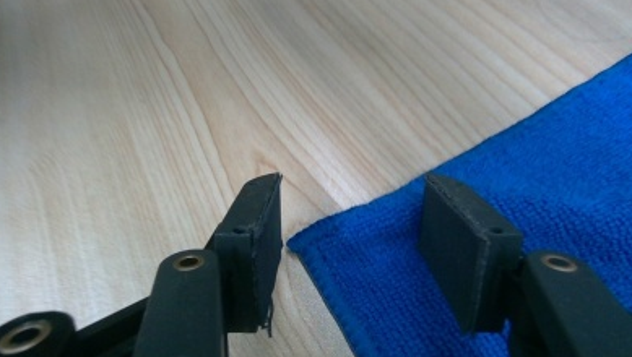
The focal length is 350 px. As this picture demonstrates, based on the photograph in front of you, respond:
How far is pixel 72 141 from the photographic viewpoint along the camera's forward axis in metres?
0.144

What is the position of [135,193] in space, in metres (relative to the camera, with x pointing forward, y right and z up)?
(0.130, -0.066, -0.006)

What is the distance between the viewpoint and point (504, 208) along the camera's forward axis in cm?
9.6

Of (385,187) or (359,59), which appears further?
(359,59)

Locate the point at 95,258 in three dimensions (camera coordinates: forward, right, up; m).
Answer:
(0.119, -0.074, -0.027)

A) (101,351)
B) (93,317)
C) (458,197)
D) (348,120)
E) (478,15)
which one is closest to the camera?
(101,351)

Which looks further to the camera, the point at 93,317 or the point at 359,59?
the point at 359,59

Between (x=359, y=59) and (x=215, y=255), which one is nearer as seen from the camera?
(x=215, y=255)

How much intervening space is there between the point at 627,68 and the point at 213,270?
0.175 metres

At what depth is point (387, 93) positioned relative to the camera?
0.473ft

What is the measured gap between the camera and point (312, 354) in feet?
0.326

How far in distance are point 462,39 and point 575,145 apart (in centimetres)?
7.3

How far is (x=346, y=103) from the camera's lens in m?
0.143

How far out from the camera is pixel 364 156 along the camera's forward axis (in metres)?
0.130

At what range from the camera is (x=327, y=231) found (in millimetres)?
97

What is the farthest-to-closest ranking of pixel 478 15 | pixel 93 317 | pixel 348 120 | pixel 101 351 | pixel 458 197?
pixel 478 15, pixel 348 120, pixel 93 317, pixel 458 197, pixel 101 351

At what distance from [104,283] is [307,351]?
69 millimetres

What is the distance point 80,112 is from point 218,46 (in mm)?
66

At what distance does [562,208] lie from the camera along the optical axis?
0.093 m

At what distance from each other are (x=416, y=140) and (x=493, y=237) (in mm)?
71

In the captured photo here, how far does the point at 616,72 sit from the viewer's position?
0.139 meters

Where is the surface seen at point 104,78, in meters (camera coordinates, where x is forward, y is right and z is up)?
(0.161, -0.096, 0.045)

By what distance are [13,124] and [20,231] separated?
5.4 cm
